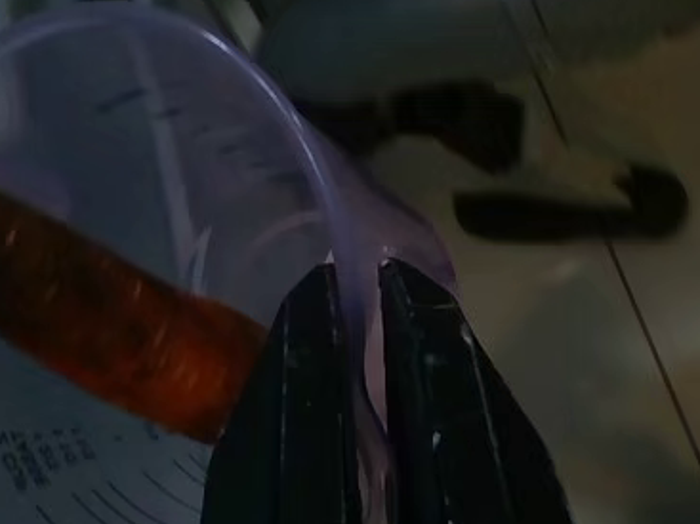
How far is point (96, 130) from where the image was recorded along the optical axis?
0.15 meters

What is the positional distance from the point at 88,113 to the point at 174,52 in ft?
0.10

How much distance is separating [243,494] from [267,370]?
0.048 feet

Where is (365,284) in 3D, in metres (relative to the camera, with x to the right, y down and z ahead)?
(0.002, 0.003, 0.104)

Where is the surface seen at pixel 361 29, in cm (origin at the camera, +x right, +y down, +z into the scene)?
(0.6, -12.0, 38.8)

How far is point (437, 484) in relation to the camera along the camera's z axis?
7.1 cm

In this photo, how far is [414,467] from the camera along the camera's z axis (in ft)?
0.25

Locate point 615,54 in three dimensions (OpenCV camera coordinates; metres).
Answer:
(0.115, -0.090, 0.330)

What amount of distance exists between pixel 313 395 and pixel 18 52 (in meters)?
0.09

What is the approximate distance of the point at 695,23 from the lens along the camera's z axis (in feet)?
1.00

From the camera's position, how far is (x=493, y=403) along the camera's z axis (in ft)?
0.26

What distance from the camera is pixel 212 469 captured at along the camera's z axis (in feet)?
0.24

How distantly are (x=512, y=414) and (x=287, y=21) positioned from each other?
0.40 meters

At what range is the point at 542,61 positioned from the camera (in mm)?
344

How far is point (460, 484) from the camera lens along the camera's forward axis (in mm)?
71

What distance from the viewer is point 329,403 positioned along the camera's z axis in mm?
78
